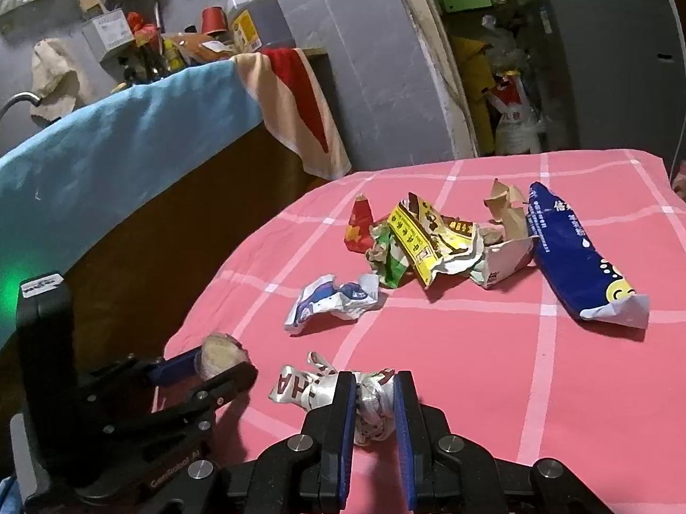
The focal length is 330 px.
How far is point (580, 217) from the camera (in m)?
0.214
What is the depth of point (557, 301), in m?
0.161
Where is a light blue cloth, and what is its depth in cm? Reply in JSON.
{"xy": [113, 179], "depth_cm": 22.3}
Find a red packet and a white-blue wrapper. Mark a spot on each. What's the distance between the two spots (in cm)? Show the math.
Red packet: pixel (359, 240), depth ≈ 26.8 cm
White-blue wrapper: pixel (347, 300), depth ≈ 20.3 cm
Gap across the image ≈ 4.9 cm
Depth gap = 26.8 - 20.3 = 6.5 cm
Straight-line distance = sqrt(gap across the image^2 + depth gap^2) = sqrt(4.9^2 + 6.5^2) = 8.1 cm
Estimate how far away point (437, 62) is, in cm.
53.9
